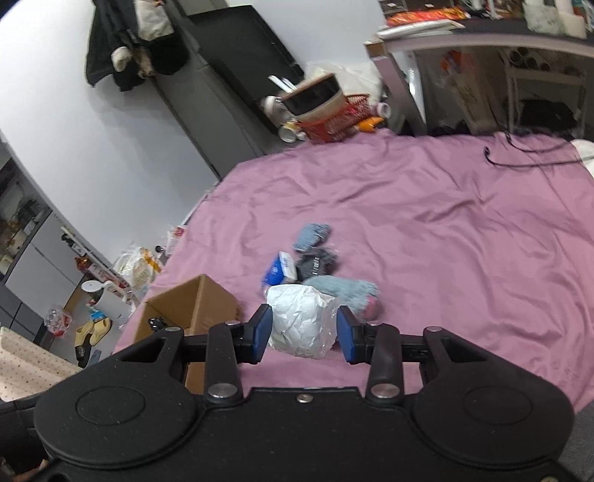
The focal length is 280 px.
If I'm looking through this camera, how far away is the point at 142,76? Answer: About 1.079 metres.
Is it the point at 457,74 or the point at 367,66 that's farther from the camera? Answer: The point at 367,66.
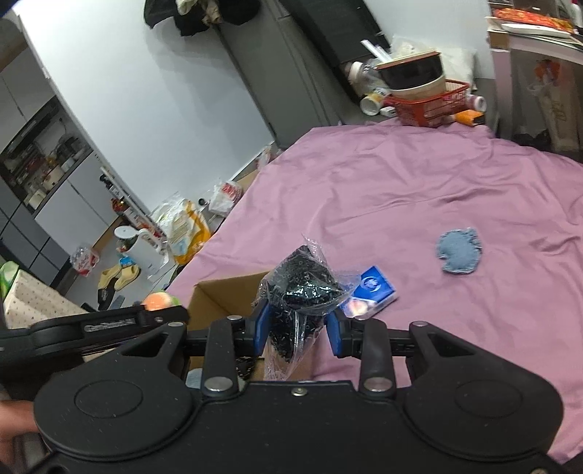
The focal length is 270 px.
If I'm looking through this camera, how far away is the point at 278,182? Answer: About 0.607 metres.
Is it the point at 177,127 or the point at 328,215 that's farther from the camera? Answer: The point at 177,127.
